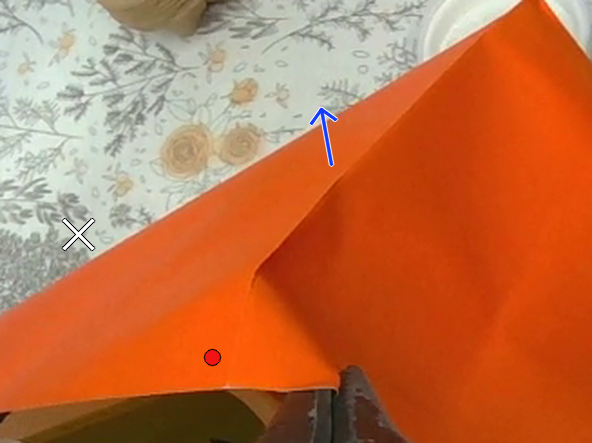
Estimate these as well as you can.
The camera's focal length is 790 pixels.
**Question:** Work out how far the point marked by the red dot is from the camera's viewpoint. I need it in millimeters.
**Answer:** 147 millimetres.

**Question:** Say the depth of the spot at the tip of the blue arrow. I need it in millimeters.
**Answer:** 511 millimetres.

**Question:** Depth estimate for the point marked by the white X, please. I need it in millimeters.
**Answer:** 557 millimetres.

